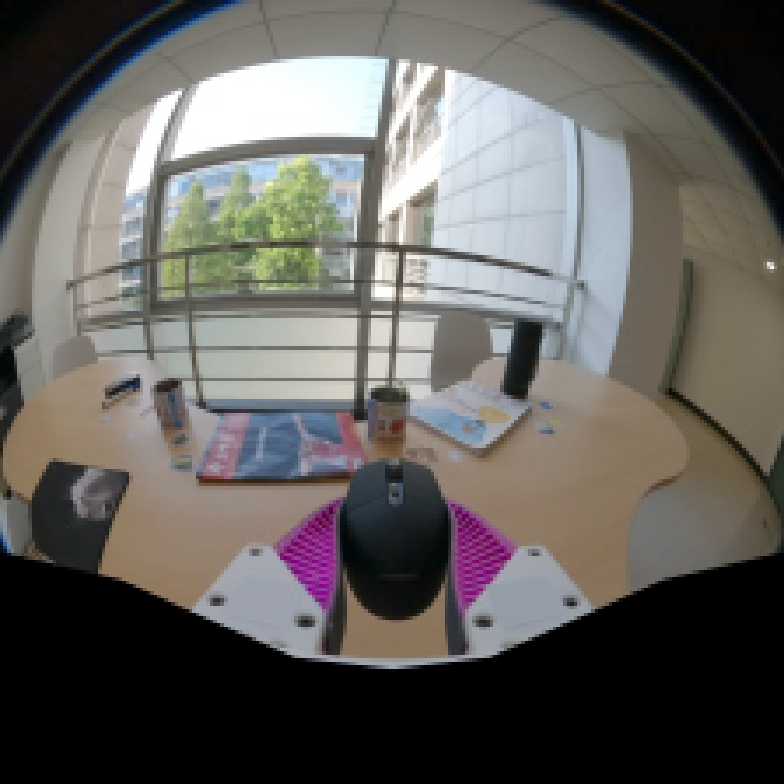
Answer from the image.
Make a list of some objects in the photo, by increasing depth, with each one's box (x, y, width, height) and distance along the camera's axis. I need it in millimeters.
tin can: [154, 378, 35, 52]; 468 mm
red and blue magazine: [196, 413, 168, 70]; 487 mm
tin can: [368, 385, 42, 56]; 518 mm
white illustrated book: [410, 382, 122, 70]; 659 mm
black cylindrical speaker: [500, 318, 42, 81]; 745 mm
white chair: [430, 312, 64, 80]; 1510 mm

